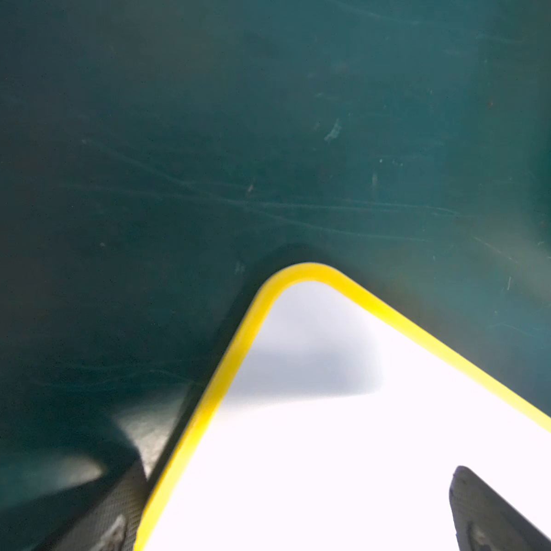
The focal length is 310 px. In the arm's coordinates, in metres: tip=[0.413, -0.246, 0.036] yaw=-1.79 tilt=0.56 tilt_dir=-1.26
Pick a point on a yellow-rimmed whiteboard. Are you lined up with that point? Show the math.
Yellow-rimmed whiteboard: pixel (343, 414)
Where the gripper would land: (275, 438)
Gap right in the image ≈ 0.028 m
Gap up in the image ≈ 0.001 m
Image right, in the arm's axes = (cos(yaw), sin(yaw)) = (cos(-1.79), sin(-1.79)) = (-0.217, -0.976)
Image up, in the arm's axes = (-sin(yaw), cos(yaw)) = (0.976, -0.217)
Move = gap right × image right + gap up × image up = 0.028 × (-0.217, -0.976) + 0.001 × (0.976, -0.217) = (-0.005, -0.028) m
Target = tip + move = (0.413, -0.246) + (-0.005, -0.028) = (0.408, -0.274) m
Length of the move = √((-0.005)² + (-0.028)²) = 0.028 m
Lined up (within 0.02 m)? 0.028 ≥ 0.02, so no
